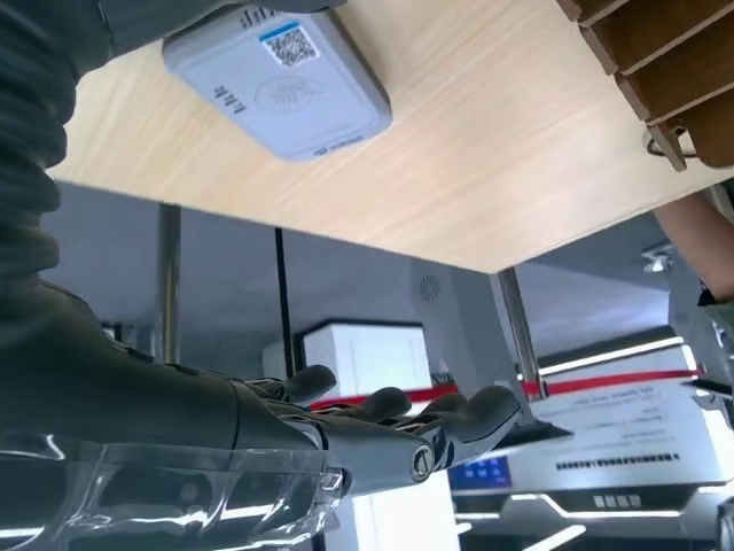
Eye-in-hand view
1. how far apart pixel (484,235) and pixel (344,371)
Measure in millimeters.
approximately 3207 millimeters
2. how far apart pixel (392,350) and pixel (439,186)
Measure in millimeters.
approximately 3654 millimeters
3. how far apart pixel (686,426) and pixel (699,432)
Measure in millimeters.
approximately 152 millimeters
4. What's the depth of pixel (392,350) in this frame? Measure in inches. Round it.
approximately 159 inches
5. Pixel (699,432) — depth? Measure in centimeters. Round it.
approximately 594 centimeters
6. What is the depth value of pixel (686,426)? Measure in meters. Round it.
approximately 6.06 meters
